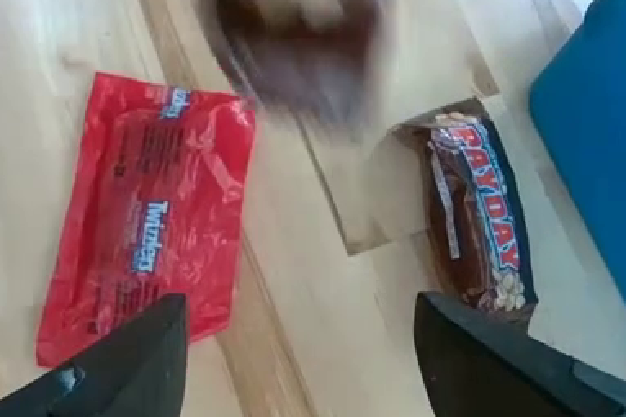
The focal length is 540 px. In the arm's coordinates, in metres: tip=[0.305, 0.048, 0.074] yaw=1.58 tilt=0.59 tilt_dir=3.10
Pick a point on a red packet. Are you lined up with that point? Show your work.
Red packet: at (146, 219)
Spot straight below the gripper: (288, 336)
Error right in the picture ~ -0.051 m
Error up in the picture ~ 0.039 m
Picture right, in the arm's axes = (cos(yaw), sin(yaw)) = (cos(1.58), sin(1.58)) = (-0.009, 1.000)
Picture up, in the arm's axes = (-sin(yaw), cos(yaw)) = (-1.000, -0.009)
Move = error right * picture right + error up * picture up = -0.051 * (-0.009, 1.000) + 0.039 * (-1.000, -0.009) = (-0.039, -0.051) m
Target = tip + move = (0.305, 0.048) + (-0.039, -0.051) = (0.266, -0.003) m
Distance to move = sqrt((-0.039)**2 + (-0.051)**2) = 0.064 m
Lined up (within 0.02 m)? 0.064 >= 0.02, so no
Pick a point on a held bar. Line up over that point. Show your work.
Held bar: at (293, 13)
Spot straight below the gripper: (288, 336)
Error right in the picture ~ 0.002 m
Error up in the picture ~ 0.132 m
Picture right, in the arm's axes = (cos(yaw), sin(yaw)) = (cos(1.58), sin(1.58)) = (-0.009, 1.000)
Picture up, in the arm's axes = (-sin(yaw), cos(yaw)) = (-1.000, -0.009)
Move = error right * picture right + error up * picture up = 0.002 * (-0.009, 1.000) + 0.132 * (-1.000, -0.009) = (-0.132, 0.001) m
Target = tip + move = (0.305, 0.048) + (-0.132, 0.001) = (0.173, 0.049) m
Distance to move = sqrt((-0.132)**2 + 0.001**2) = 0.132 m
Lined up already (within 0.02 m)? 0.132 >= 0.02, so no
